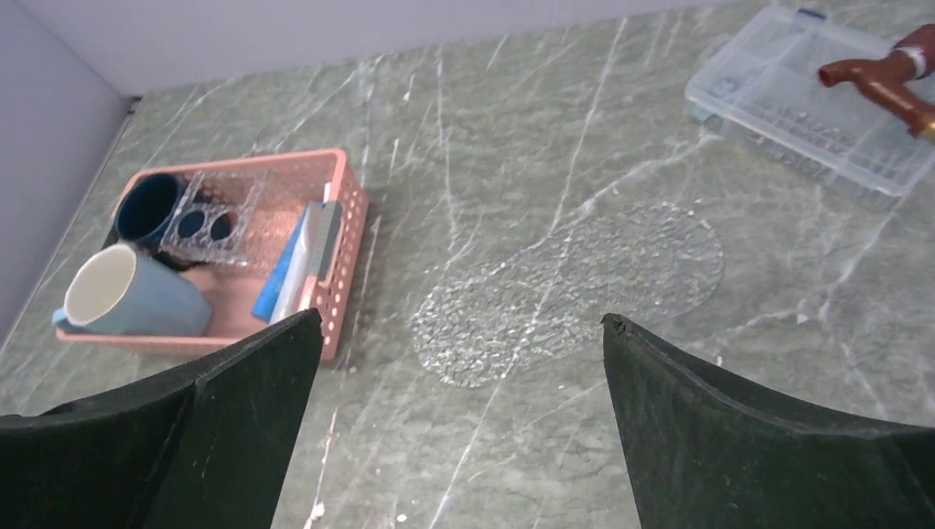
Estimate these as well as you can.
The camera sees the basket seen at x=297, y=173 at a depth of 52.5 cm.
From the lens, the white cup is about 43.8 cm away.
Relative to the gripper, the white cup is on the left.
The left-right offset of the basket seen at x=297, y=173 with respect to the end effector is 19.3 cm to the left.
